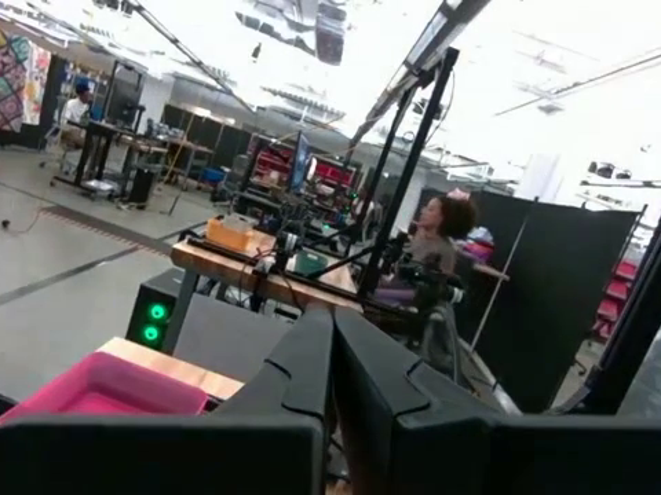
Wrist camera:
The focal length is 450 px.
[request] What is the distance between the camera and the spot at pixel x=88, y=286 (meters)? Answer in JSON.
[reply] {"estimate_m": 3.00}
[request] Does the camera see the spot at pixel x=232, y=231 from a shorter distance than the spot at pixel x=237, y=69? Answer in JSON.
[reply] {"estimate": true}
[request] What's the camera's distance to the spot at pixel x=591, y=77 (meters)? Answer in JSON.
[reply] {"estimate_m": 4.12}
